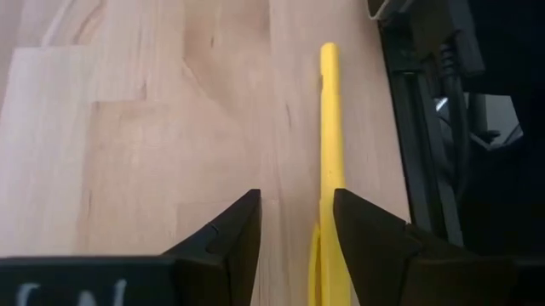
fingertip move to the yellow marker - right 0.013 m / down 0.026 m / back 0.011 m
